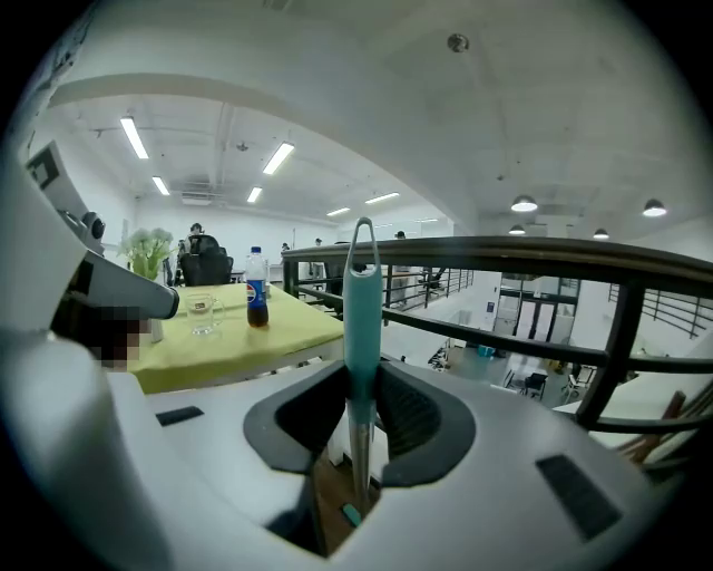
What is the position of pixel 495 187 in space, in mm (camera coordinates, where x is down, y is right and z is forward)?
(-2173, 3190, 3129)

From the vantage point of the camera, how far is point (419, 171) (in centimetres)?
219.0

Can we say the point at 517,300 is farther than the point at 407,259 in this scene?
Yes

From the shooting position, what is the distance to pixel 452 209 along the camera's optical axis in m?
3.351

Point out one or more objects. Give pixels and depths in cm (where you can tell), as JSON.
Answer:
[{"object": "bare metal shaft", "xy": [358, 453]}, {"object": "broom", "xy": [360, 317], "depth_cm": 8.3}]

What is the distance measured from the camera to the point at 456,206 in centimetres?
342.0

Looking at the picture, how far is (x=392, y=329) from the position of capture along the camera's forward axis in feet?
7.097

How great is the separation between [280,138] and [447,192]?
3.599 meters

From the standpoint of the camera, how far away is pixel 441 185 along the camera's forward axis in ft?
8.862

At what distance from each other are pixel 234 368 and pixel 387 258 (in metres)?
0.486

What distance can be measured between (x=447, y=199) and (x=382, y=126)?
2.140 m

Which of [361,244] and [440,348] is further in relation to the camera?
[440,348]

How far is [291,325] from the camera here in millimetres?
472

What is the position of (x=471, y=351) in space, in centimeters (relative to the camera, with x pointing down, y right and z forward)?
(274.5, 406.7, 532.5)

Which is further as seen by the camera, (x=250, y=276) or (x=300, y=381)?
(x=250, y=276)

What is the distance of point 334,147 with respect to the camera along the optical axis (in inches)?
121.84

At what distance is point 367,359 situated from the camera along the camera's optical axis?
8.7cm

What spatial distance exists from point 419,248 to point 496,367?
20.796 ft
